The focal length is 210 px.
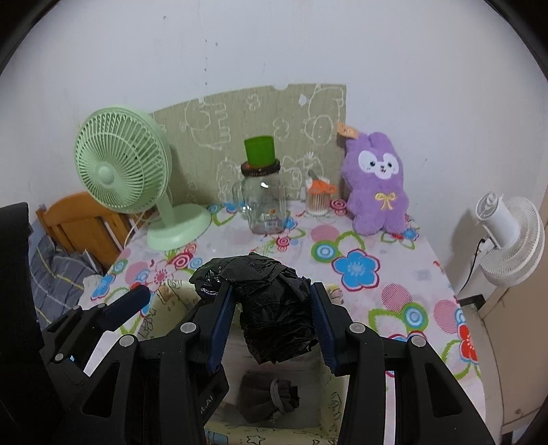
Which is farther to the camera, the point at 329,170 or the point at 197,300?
the point at 329,170

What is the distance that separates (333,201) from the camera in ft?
1.639

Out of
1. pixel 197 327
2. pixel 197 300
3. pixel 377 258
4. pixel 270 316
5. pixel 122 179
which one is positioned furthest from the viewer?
pixel 377 258

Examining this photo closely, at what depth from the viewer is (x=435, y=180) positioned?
43.9 centimetres

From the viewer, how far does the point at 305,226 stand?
0.434 metres

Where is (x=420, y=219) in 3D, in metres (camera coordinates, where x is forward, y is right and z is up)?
(0.521, 0.444, 0.046)

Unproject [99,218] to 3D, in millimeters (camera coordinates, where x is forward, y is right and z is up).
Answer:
(611, -667, 62)

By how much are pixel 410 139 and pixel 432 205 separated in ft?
0.725

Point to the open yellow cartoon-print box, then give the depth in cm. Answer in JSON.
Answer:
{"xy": [171, 291], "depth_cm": 21.8}

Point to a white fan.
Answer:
[510,240]

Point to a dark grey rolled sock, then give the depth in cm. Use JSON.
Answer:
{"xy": [270, 394], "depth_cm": 15.8}

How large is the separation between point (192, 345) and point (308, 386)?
0.612 ft

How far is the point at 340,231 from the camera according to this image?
40.8 centimetres

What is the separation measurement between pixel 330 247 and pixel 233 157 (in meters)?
0.306

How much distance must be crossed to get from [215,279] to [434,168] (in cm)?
59.0

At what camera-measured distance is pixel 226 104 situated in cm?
39.5

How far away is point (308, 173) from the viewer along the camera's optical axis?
0.484 metres

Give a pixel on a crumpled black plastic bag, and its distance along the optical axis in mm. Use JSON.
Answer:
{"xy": [270, 308], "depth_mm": 105}

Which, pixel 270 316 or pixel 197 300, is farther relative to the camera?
pixel 197 300

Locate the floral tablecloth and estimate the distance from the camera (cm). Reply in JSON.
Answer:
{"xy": [356, 266], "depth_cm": 33.1}

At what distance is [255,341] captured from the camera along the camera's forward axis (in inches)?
4.13

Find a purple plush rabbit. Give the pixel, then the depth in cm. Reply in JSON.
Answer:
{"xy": [377, 191], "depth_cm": 35.7}

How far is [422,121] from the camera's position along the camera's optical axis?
35.5 cm
